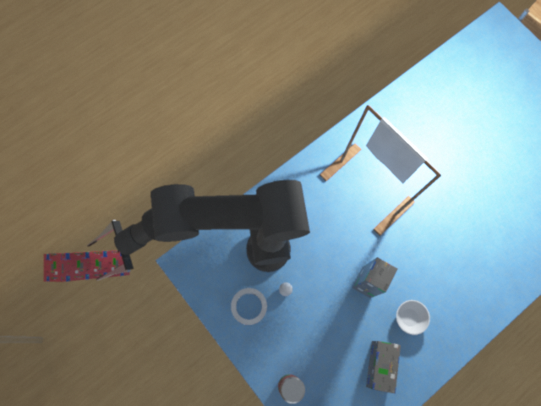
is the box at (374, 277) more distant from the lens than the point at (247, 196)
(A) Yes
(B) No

(A) Yes

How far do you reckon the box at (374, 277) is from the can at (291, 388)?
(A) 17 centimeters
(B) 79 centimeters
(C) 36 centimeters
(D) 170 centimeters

(C) 36 centimeters

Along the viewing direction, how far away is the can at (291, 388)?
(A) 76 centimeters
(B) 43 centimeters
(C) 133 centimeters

(C) 133 centimeters

